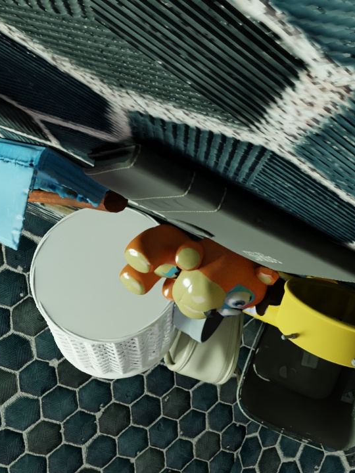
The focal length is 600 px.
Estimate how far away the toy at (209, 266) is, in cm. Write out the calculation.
Opposite edges: (126, 247), (265, 309)
Actual span ≈ 16.2 cm
Apparent span = √((265 - 126)² + (309 - 247)²) = 152 px
Distance = focal length · actual span / apparent span = 600 · 16.2 / 152 = 63.9 cm
